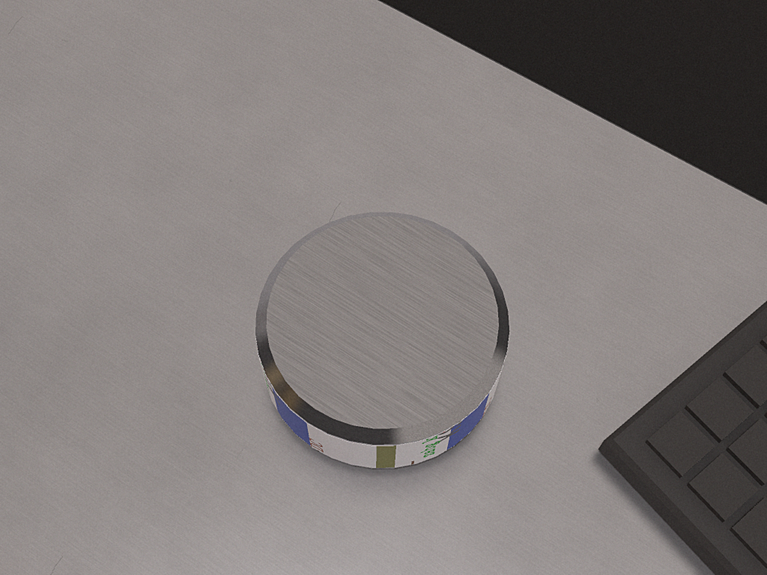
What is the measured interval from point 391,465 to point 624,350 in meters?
0.10

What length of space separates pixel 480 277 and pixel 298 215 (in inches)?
3.37

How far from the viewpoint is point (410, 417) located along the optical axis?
13.35 inches

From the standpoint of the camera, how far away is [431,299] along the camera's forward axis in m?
0.36

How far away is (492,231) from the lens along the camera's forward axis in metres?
0.41

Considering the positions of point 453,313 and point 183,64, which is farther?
point 183,64

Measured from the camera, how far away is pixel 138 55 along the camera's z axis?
17.43 inches

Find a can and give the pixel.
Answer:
[382,338]

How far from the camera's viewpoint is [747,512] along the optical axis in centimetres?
34.8

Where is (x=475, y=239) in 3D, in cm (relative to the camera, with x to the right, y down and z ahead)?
(3.5, -1.8, 40.7)

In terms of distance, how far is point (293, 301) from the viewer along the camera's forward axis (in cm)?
35.6

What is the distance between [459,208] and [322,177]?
5.5cm

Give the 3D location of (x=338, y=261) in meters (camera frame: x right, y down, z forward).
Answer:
(-0.015, -0.009, 0.363)

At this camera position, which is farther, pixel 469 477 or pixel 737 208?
pixel 737 208

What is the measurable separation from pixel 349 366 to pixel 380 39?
0.540ft

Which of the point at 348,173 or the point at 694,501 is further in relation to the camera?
the point at 348,173

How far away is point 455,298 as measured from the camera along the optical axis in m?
0.36

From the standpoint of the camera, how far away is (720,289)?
0.40 m
